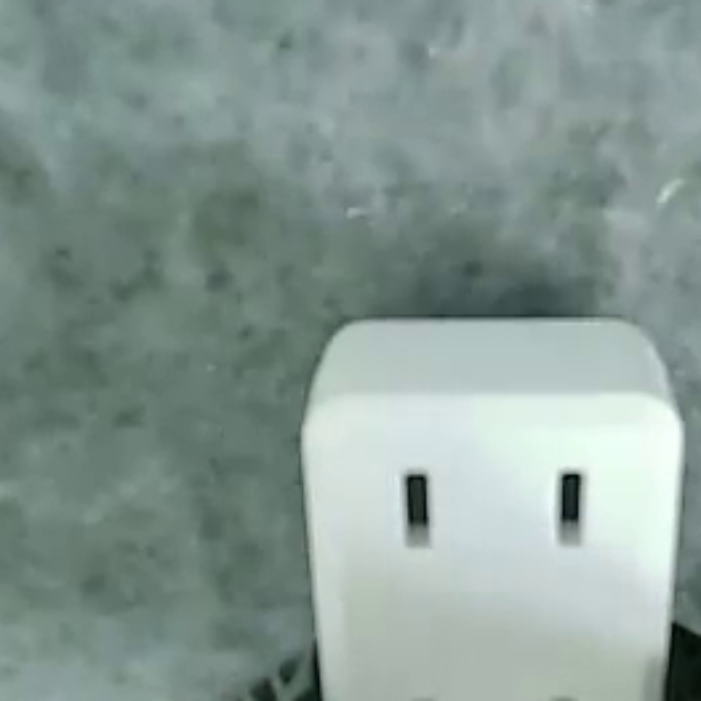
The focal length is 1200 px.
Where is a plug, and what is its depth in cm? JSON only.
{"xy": [489, 462], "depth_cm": 9.6}
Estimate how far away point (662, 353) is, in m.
0.117
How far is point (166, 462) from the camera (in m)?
0.115
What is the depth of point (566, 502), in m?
0.100
